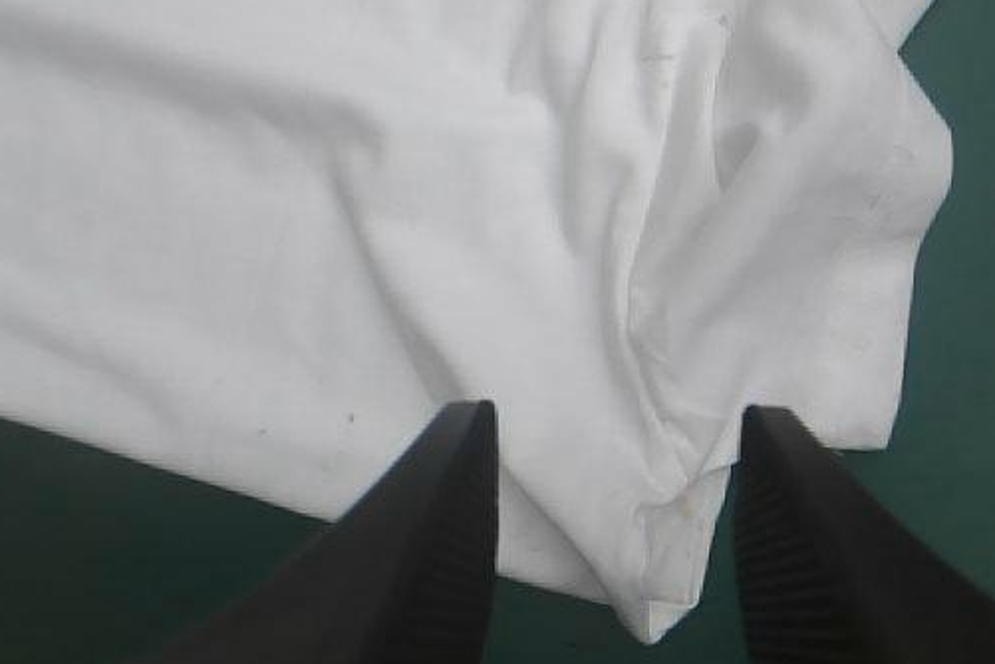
1. Is the target, the T-shirt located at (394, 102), left or right of where the fingers are? Answer in a sentence.
Compared with the jaws, the T-shirt is off to the left.
2. Along the gripper's pointing direction, how far is the fingertip plane from the T-shirt? Answer in a sentence.
In the pointing direction, the distance still to close between the jaws and the T-shirt is 19.7 cm.
